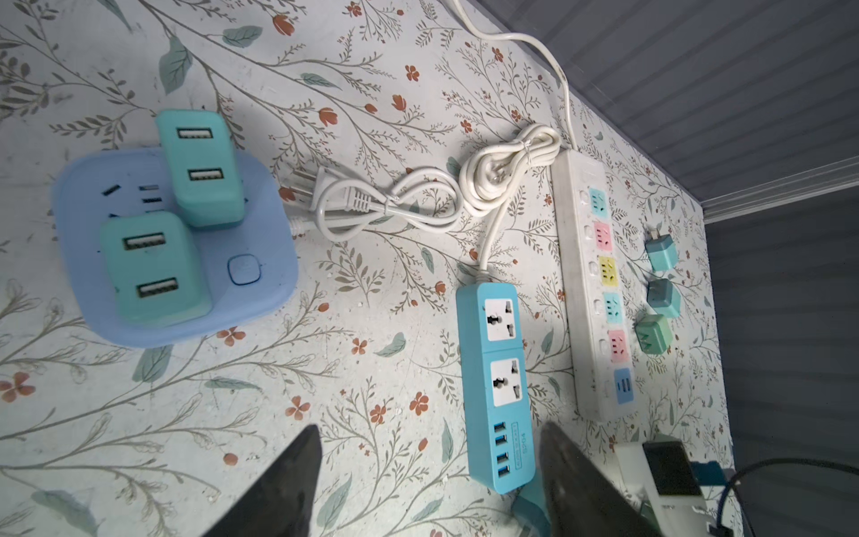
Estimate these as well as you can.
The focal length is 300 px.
which way do i move the gripper sideways to get away from the light blue socket block located at <210, 200>?
Answer:
Right.
Which sideways direction, as seen in the image, moves the gripper toward the pale blue socket hub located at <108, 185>?
Answer:
Left.
